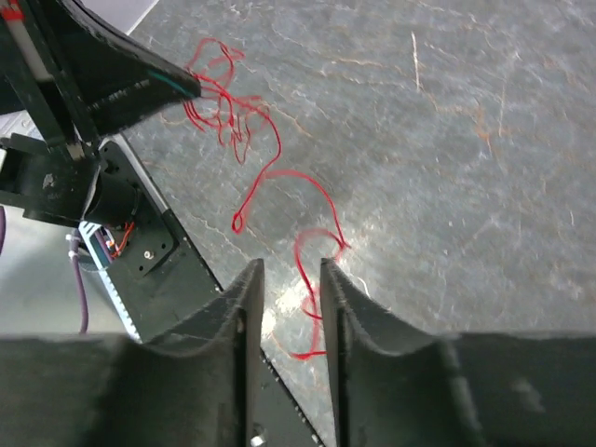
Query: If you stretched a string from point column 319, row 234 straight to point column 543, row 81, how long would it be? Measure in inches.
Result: 9.7 inches
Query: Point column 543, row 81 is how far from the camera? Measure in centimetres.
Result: 32.2 centimetres
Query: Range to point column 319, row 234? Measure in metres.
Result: 0.370 metres
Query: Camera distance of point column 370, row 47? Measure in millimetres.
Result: 391 millimetres
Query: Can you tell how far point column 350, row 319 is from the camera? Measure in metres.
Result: 0.086 metres
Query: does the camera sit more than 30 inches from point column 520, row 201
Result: no
